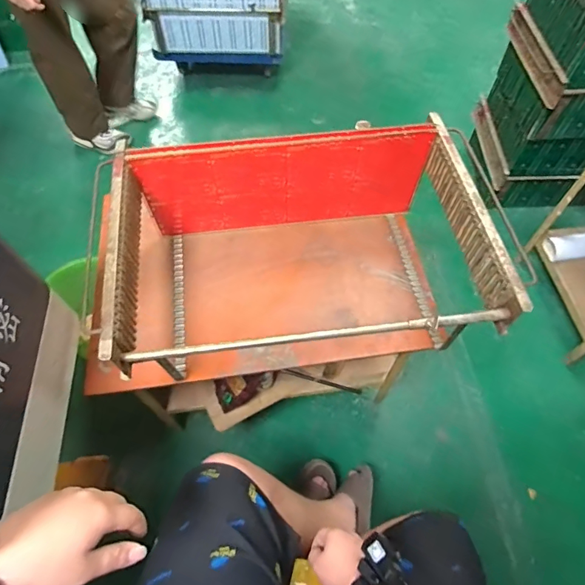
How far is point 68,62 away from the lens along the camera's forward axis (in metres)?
1.468

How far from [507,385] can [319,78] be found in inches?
59.57

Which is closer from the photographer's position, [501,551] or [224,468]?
[224,468]

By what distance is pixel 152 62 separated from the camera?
2054 millimetres

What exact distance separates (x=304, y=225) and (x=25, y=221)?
4.282 feet

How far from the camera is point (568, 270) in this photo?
4.342ft

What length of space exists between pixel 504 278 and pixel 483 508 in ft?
2.552

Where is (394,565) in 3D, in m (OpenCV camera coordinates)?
(0.115, 0.308, 0.474)

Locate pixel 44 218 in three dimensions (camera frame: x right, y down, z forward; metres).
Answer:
(-0.999, -0.297, 1.693)

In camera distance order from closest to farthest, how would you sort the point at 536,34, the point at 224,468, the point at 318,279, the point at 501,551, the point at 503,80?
the point at 224,468
the point at 318,279
the point at 501,551
the point at 536,34
the point at 503,80

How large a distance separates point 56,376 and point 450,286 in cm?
124.2

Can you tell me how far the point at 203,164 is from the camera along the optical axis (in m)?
0.737

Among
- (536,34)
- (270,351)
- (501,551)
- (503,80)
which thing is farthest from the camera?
(503,80)

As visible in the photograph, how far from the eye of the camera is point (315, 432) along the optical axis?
1.216 meters

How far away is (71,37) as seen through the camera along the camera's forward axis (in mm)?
1387

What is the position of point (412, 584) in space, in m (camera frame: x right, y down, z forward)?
(0.150, 0.364, 0.523)

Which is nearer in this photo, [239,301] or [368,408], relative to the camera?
[239,301]

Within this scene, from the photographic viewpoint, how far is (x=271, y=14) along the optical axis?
168.7 centimetres

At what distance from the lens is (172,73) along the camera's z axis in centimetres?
206.5

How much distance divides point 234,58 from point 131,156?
1.415 m

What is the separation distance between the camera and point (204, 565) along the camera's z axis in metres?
0.511

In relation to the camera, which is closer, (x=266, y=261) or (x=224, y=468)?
(x=224, y=468)

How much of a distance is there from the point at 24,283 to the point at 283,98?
1634 millimetres
